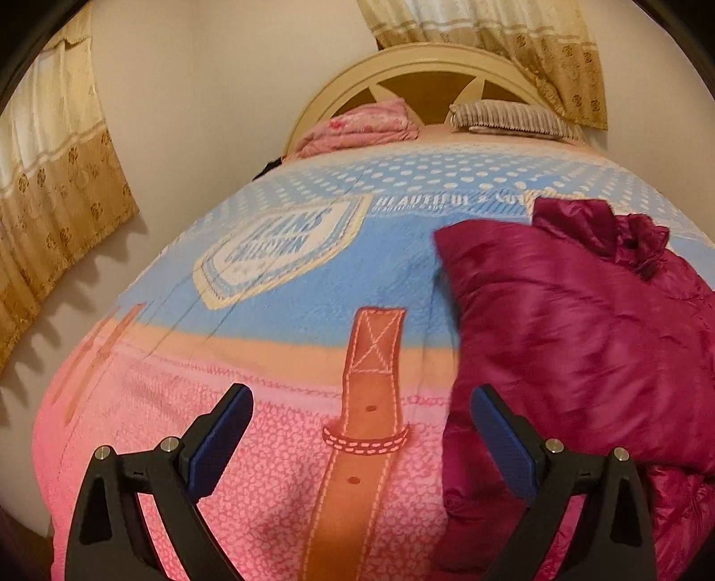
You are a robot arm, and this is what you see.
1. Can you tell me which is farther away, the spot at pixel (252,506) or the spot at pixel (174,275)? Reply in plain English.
Of the two, the spot at pixel (252,506) and the spot at pixel (174,275), the farther is the spot at pixel (174,275).
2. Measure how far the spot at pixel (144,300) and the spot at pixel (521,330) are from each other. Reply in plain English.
The segment joining the spot at pixel (144,300) and the spot at pixel (521,330) has a length of 23.4 inches.
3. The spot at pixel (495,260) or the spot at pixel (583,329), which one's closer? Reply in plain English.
When the spot at pixel (583,329) and the spot at pixel (495,260) are compared by distance to the camera, the closer is the spot at pixel (583,329).
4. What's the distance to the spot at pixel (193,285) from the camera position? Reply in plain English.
Relative to the camera, the spot at pixel (193,285) sits at a depth of 15.9 inches.
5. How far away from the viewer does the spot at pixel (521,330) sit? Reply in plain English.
From where the picture was taken, the spot at pixel (521,330) is about 6.9 inches away.
